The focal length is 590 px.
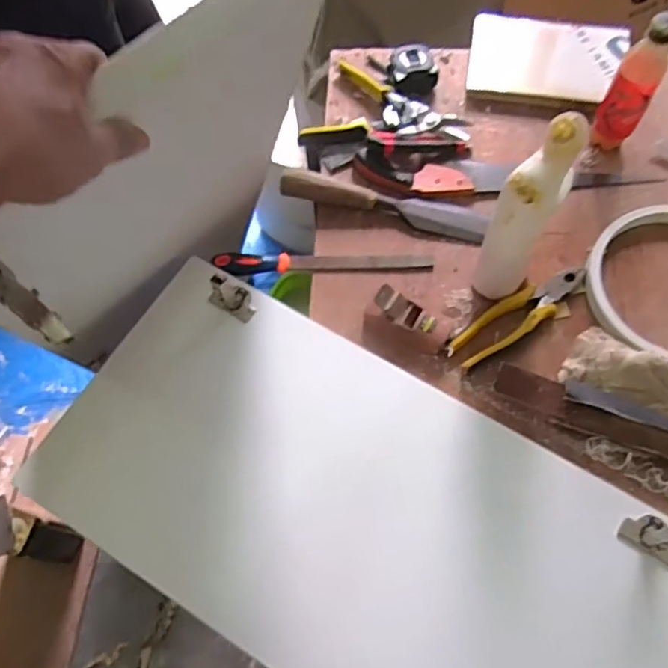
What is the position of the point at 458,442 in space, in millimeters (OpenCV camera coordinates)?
(138, 122, 647)

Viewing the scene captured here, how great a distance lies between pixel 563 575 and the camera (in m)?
0.60

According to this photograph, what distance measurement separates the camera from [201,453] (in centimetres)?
67.9

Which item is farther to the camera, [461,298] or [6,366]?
[6,366]

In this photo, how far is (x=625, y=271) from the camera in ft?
2.56

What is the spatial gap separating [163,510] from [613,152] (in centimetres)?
77.4

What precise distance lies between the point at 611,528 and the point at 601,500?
0.03 m

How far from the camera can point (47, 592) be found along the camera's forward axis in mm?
1317

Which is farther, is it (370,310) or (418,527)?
(370,310)

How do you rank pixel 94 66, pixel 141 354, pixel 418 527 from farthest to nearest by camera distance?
pixel 141 354 > pixel 418 527 > pixel 94 66

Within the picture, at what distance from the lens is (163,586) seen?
0.62 meters

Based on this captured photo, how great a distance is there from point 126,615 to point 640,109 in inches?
54.69

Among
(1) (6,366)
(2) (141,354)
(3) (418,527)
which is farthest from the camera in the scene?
(1) (6,366)

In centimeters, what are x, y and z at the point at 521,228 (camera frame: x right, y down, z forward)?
(19.3, -10.8, 61.8)

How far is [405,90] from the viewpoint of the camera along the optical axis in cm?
89.3

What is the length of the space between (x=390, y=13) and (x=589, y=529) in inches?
48.43

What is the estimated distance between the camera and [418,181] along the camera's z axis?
833 mm

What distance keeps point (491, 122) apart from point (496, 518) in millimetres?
586

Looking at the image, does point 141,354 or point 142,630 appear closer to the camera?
point 141,354

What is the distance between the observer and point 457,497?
2.088ft

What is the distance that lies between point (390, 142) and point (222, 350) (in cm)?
36.9

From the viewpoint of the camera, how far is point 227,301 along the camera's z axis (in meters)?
0.72

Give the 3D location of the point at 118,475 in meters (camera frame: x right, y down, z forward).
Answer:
(-0.244, 0.161, 0.656)
